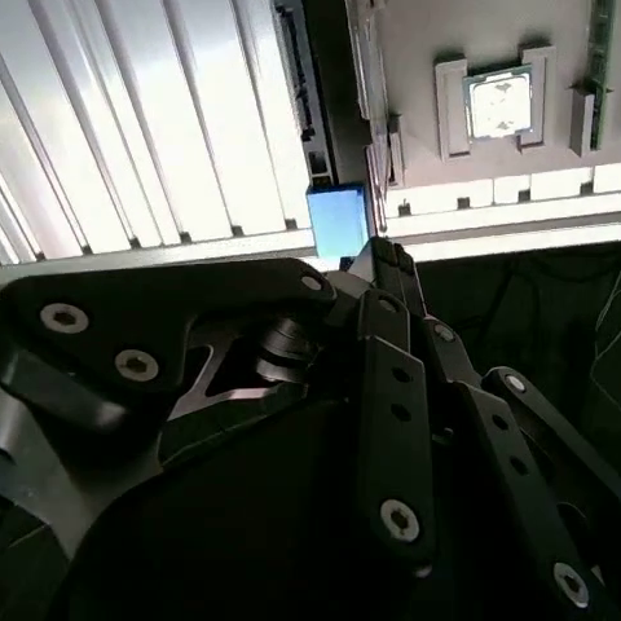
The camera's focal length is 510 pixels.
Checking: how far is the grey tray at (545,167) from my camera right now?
12.5 in.
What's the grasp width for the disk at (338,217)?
0.8 in.
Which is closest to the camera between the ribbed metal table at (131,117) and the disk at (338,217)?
The disk.
